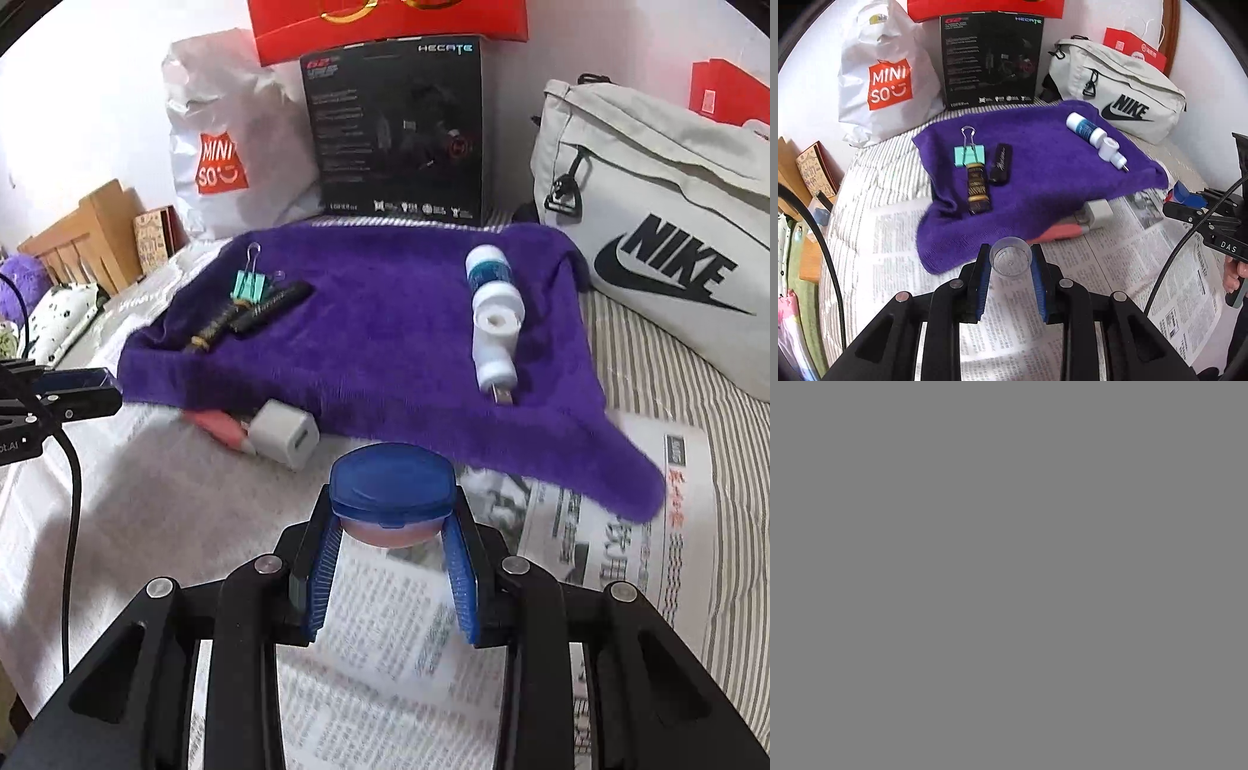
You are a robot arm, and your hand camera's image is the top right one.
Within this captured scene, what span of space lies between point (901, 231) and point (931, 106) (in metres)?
0.276

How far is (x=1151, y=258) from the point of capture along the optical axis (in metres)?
0.171

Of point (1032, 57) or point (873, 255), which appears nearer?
point (873, 255)

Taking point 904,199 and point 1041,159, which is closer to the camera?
point 904,199

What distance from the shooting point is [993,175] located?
0.221m

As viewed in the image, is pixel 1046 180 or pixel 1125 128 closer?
pixel 1046 180

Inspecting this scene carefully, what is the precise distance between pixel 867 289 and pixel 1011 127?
32.7 cm

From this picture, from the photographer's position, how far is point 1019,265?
0.119m

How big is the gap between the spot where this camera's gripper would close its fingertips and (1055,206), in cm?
7.1

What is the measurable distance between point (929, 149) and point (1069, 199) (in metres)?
0.189

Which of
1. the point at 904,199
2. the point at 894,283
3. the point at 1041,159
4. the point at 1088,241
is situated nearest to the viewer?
the point at 894,283

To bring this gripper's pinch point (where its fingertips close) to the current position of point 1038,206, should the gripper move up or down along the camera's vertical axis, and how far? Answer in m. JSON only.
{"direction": "up", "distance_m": 0.032}

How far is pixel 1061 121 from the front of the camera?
0.323 m

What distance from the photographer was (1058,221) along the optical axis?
0.189 m

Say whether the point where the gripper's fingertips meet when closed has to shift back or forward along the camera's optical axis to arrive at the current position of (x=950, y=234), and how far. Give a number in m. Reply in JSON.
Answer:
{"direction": "forward", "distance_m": 0.019}

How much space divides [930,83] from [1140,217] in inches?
17.09

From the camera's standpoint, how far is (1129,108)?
0.302 metres

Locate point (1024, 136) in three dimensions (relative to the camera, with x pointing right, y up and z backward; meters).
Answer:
(0.024, 0.116, -0.294)

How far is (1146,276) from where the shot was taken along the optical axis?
157 millimetres

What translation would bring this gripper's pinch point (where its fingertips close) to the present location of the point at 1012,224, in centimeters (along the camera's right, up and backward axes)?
(0.2, 1.5, -3.6)

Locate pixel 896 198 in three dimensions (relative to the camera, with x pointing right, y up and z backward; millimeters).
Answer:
(-160, 9, -216)

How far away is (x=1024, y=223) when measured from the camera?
16.9 cm

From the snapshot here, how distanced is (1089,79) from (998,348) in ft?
1.527

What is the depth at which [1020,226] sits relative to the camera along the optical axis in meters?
0.169

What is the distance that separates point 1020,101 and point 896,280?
1.410 ft

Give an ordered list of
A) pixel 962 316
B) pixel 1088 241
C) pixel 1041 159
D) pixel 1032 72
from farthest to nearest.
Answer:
pixel 1032 72, pixel 1041 159, pixel 1088 241, pixel 962 316

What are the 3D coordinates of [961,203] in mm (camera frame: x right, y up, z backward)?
(-57, 1, -203)
